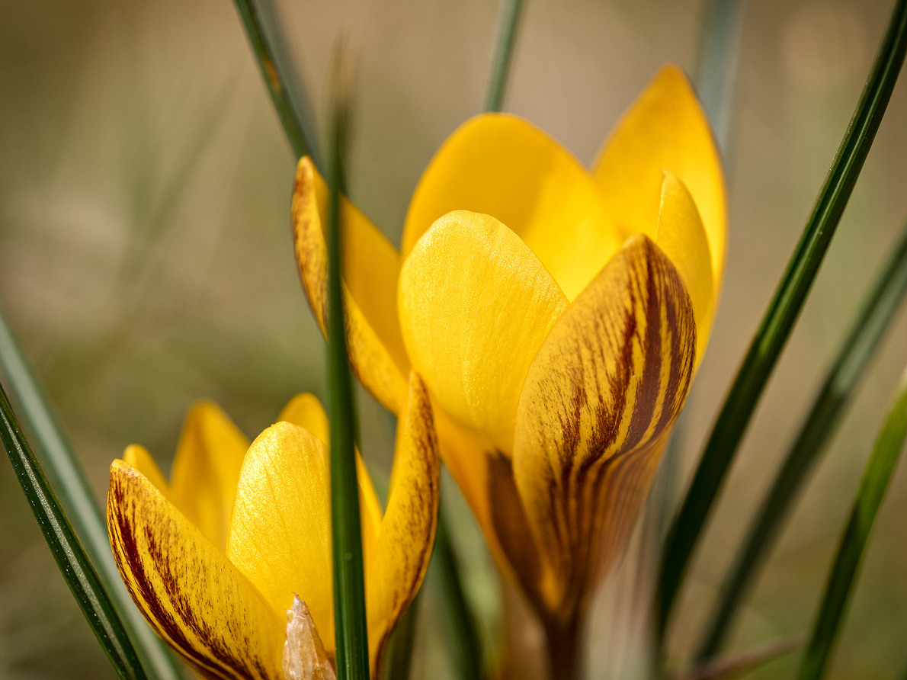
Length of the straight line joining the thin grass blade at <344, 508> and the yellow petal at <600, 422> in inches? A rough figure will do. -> Roughly 1 inch
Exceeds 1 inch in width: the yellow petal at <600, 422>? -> Nope
